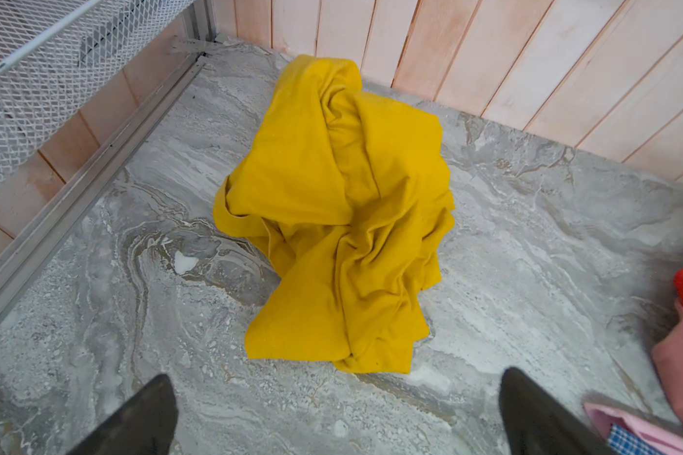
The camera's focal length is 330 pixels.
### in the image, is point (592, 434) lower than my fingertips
Yes.

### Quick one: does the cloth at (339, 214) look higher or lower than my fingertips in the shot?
In the shot, the cloth at (339, 214) appears higher than the fingertips.

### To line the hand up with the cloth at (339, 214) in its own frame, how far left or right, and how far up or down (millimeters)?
The in-plane displacement from the gripper axis to the cloth at (339, 214) amounts to 4 mm to the right and 49 mm down.

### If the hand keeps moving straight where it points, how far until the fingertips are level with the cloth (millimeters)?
Ignoring sideways offset, the cloth is ahead of the fingertips along the approach axis by 185 mm.

